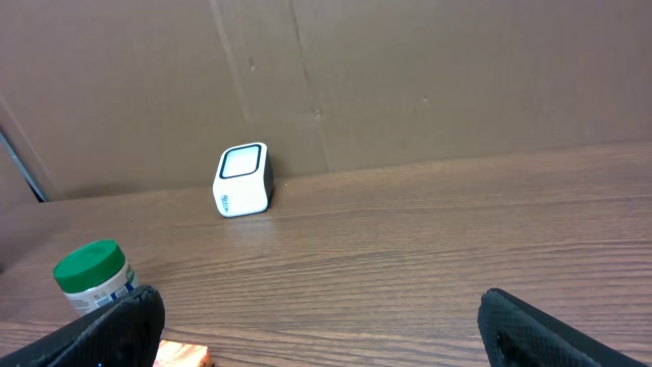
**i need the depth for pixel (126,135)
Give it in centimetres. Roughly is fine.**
roughly 75 cm

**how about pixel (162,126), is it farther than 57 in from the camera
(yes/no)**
no

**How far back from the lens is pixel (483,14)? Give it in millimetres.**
roughly 489 mm

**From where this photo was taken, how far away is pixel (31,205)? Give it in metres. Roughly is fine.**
roughly 0.89 m

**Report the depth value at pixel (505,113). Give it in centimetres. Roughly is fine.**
roughly 54 cm

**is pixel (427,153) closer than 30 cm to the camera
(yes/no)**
no

